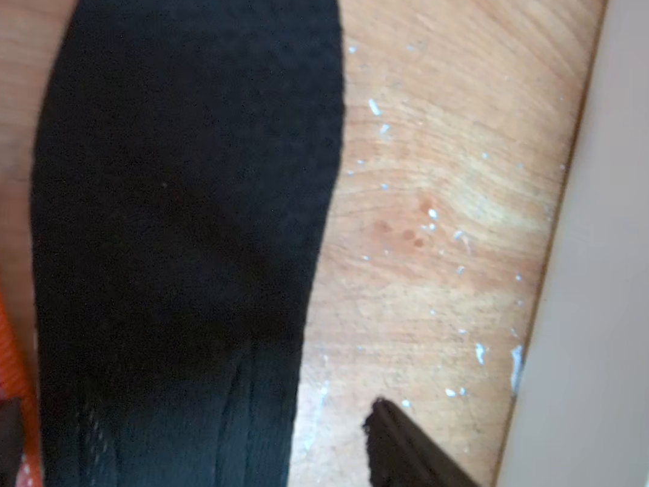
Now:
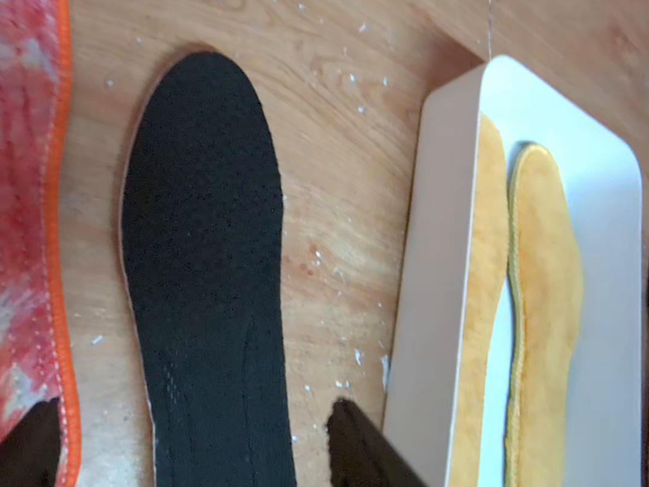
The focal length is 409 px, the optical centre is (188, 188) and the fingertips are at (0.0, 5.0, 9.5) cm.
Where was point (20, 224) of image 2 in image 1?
out of view
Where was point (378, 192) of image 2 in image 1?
[533, 106]
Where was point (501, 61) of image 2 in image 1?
out of view
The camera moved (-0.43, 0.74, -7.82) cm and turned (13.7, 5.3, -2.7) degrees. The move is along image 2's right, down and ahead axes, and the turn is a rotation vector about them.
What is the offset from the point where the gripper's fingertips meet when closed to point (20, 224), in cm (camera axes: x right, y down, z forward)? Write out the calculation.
Match in image 1: out of view, so can't triangulate
Depth by eye ≈ 15.3 cm
Right of the camera = (x - centre x) × depth / focal length = (20 - 188) × 15.3 / 409 = -6.3 cm
Down from the camera = (y - centre y) × depth / focal length = (224 - 188) × 15.3 / 409 = 1.3 cm
Offset = (right, down, depth) - fingertips = (-6.3, 1.3, 15.3) - (0.0, 5.0, 9.5) = (-6.3, -3.7, 5.8) cm
Between the fingers? no
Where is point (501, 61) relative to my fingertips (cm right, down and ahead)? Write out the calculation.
Match in image 1: out of view, so can't triangulate
Depth by eye ≈ 23.2 cm
Right of the camera ≈ 17.8 cm
Down from the camera ≈ -6.8 cm
Offset = (right, down, depth) - fingertips = (17.8, -6.8, 23.2) - (0.0, 5.0, 9.5) = (17.8, -11.8, 13.7) cm
Between the fingers? no
